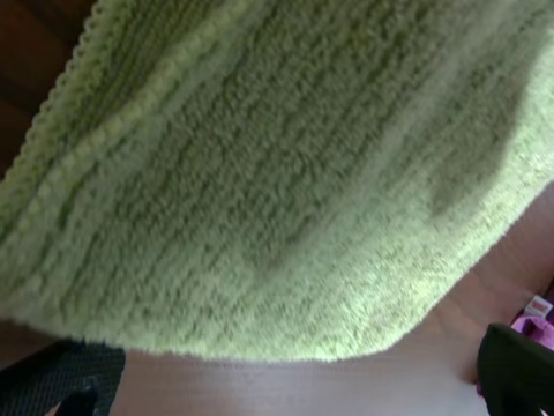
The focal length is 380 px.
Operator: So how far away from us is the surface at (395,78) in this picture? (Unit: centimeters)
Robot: 7.6
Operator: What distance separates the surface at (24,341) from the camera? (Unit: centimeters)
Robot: 9.1
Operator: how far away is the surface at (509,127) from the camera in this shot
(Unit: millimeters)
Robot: 100
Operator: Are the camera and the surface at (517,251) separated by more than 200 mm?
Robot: Yes.
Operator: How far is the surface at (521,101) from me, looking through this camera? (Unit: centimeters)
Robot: 9.6
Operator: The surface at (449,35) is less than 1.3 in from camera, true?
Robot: No.
